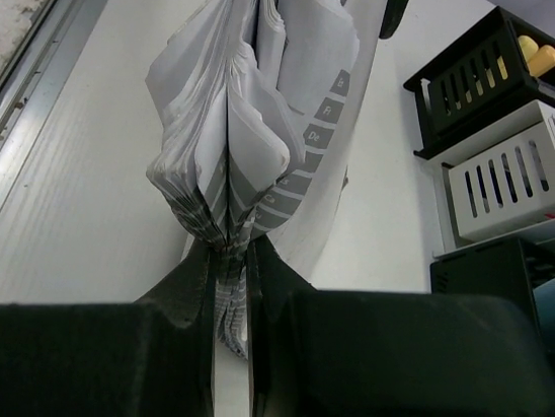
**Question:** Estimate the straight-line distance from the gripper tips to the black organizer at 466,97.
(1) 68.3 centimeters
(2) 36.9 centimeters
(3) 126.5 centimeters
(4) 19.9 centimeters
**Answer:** 2

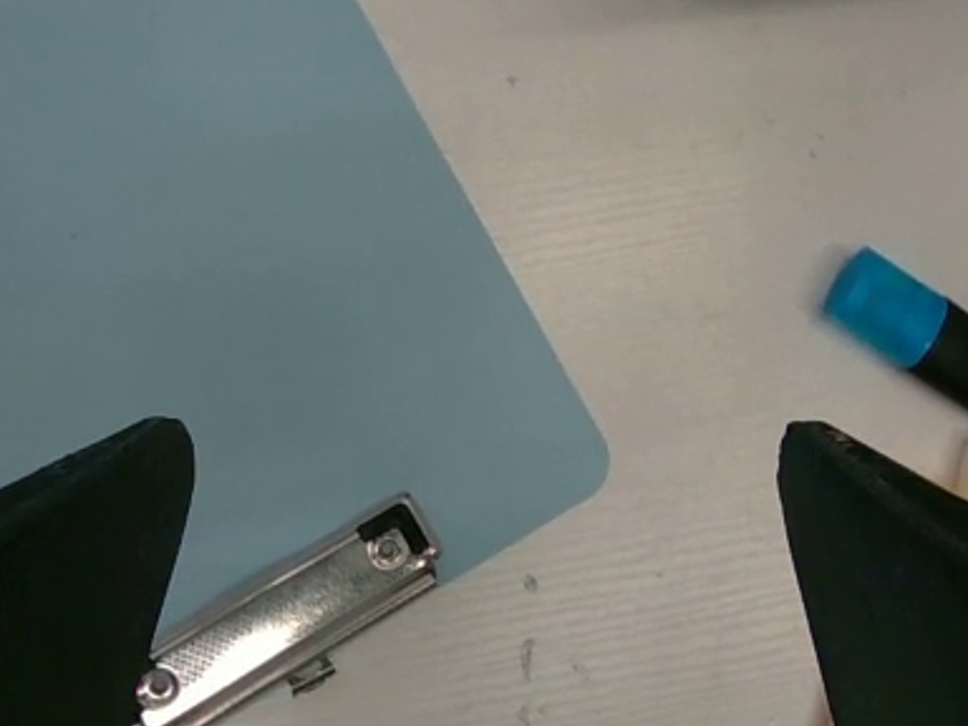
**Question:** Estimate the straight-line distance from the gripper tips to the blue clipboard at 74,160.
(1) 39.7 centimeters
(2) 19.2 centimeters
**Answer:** 2

